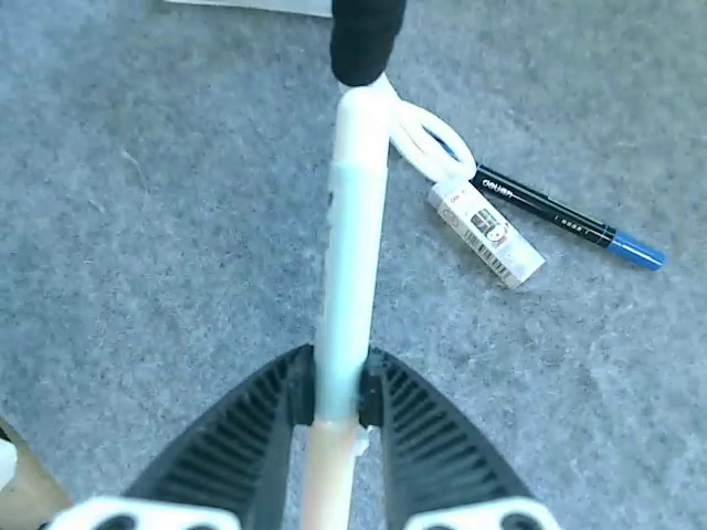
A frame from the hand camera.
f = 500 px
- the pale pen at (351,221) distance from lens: 11.1 centimeters
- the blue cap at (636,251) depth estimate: 23.8 centimeters
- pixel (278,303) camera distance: 23.8 centimeters
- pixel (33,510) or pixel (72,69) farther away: pixel (72,69)
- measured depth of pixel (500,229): 23.0 centimeters
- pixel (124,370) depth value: 23.0 centimeters
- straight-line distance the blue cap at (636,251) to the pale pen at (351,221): 18.3 centimeters
